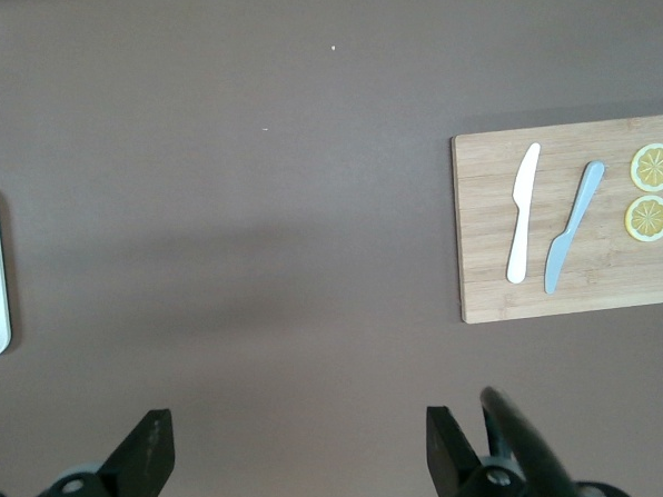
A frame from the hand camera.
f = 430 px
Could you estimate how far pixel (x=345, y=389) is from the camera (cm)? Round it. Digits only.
57
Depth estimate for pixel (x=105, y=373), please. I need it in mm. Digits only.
554
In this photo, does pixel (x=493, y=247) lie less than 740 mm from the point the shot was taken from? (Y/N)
Y
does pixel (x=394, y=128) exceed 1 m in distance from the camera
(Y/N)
N
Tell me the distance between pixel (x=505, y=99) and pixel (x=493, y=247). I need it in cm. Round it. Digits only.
18
